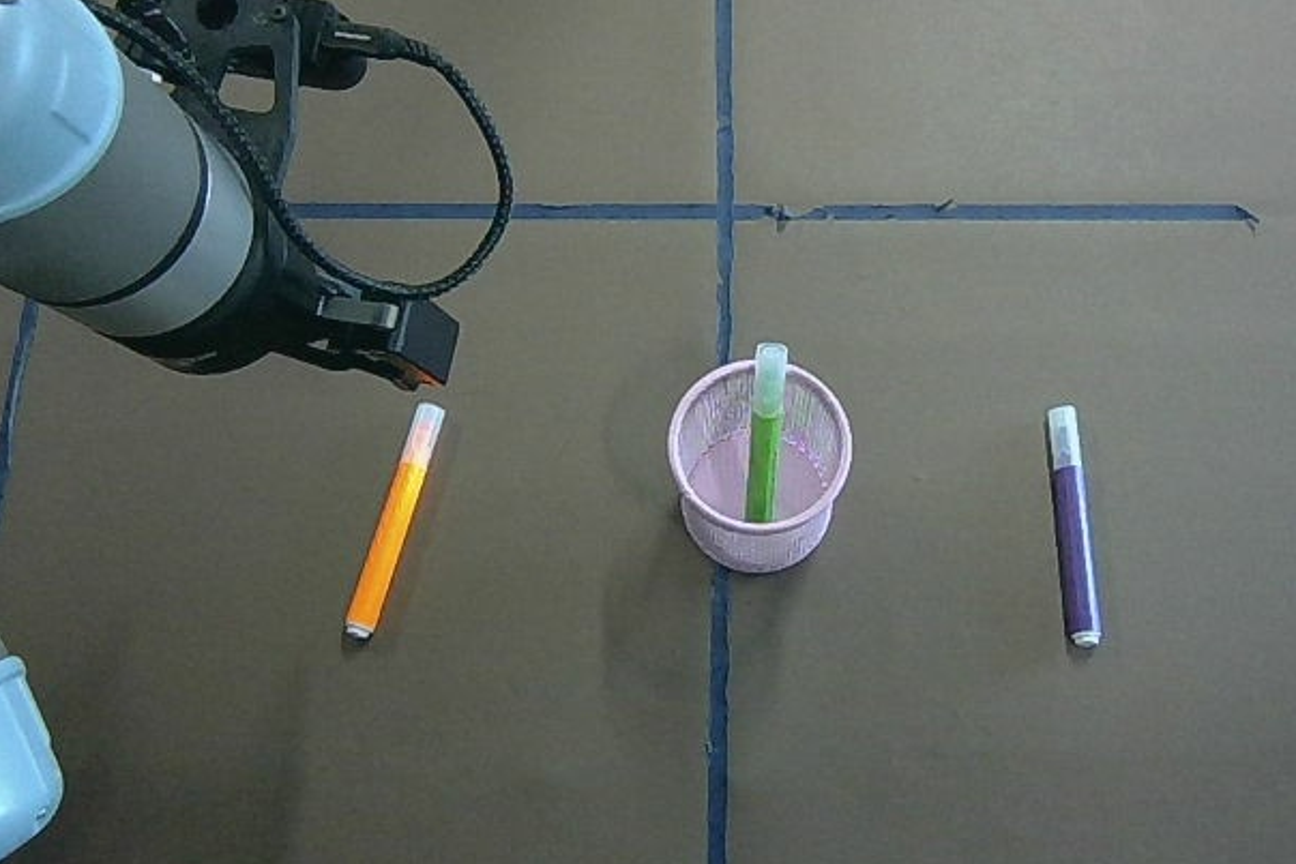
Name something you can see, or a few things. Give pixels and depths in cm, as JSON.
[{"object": "purple highlighter pen", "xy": [1065, 425], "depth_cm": 85.2}]
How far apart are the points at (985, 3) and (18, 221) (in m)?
0.69
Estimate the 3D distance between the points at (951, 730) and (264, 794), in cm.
35.8
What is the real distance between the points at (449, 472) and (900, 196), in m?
0.31
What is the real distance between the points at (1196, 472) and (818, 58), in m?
0.34
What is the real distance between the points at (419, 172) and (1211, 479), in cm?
49.6
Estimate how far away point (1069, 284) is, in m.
0.89
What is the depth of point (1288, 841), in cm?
77.3
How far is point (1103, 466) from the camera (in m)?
0.84
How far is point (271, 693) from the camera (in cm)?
79.3
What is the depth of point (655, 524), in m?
0.83
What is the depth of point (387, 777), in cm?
78.4
